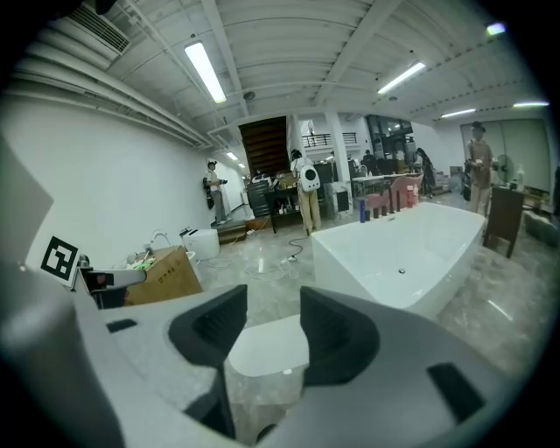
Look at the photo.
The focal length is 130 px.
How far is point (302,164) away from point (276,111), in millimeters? Estimated: 1600 mm.
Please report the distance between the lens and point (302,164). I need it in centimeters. Depth: 208.3 cm.
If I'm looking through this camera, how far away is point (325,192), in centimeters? 290.5 cm.
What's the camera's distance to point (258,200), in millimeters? Looks like 3112 mm.
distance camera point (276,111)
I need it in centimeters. Its depth is about 243.6 cm.
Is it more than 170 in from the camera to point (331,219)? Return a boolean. false
